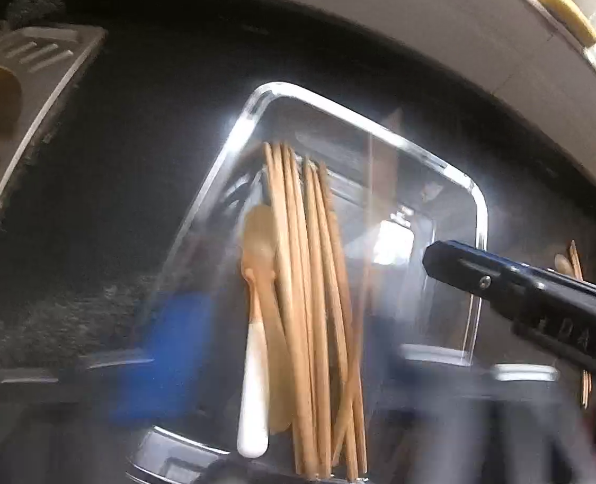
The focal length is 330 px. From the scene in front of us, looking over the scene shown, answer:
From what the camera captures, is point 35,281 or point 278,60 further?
point 278,60

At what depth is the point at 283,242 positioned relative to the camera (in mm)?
214

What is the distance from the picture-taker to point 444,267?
0.140m

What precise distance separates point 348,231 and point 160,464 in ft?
0.688

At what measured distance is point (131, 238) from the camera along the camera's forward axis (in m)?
0.195

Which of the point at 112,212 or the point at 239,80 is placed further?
the point at 239,80

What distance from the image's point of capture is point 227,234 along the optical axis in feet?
0.698

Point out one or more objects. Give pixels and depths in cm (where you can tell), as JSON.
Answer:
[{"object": "clear plastic tray", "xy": [477, 207]}, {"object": "white-handled wooden spoon", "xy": [254, 376], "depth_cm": 18.5}]

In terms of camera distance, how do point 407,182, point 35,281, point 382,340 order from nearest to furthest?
point 35,281 < point 382,340 < point 407,182

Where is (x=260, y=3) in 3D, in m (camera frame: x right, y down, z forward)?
(-0.032, -0.231, 0.253)

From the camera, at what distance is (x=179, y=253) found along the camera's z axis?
0.159 metres

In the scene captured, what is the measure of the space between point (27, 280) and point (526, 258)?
0.469 meters

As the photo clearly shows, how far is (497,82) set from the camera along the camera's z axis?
0.969 feet

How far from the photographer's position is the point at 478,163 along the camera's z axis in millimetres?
322

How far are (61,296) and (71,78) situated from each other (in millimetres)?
185

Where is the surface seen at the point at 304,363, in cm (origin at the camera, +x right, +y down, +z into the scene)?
(0.5, 7.6, 19.6)

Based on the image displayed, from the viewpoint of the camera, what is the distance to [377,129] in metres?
0.228

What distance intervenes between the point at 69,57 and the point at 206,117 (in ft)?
0.499
